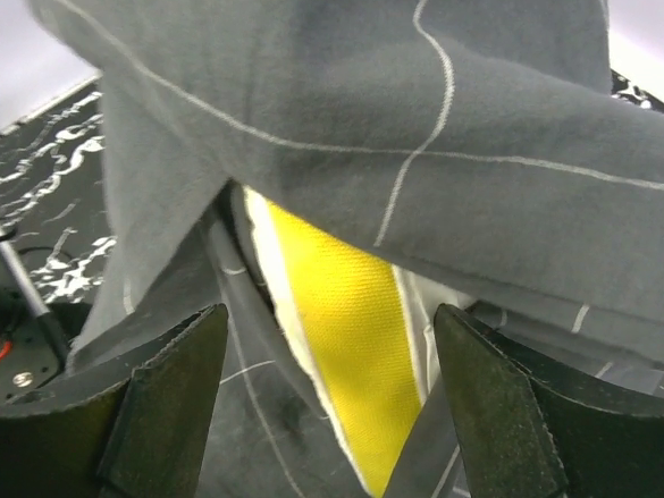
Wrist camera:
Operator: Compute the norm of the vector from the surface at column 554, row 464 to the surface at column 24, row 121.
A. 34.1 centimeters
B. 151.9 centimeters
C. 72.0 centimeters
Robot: C
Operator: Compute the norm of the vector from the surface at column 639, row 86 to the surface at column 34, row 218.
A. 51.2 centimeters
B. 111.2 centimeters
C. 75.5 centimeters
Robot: C
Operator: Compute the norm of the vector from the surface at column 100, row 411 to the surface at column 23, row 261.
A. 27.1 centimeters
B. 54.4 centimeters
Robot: B
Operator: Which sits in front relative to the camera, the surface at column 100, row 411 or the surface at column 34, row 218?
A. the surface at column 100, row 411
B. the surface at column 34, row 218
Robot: A
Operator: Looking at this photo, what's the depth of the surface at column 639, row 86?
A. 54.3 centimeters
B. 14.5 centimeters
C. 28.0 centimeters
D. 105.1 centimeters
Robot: A
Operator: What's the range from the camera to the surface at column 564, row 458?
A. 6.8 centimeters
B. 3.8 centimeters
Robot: A
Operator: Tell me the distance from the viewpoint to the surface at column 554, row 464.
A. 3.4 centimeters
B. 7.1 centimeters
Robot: B
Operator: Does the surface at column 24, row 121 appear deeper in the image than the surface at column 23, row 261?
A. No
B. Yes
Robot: B
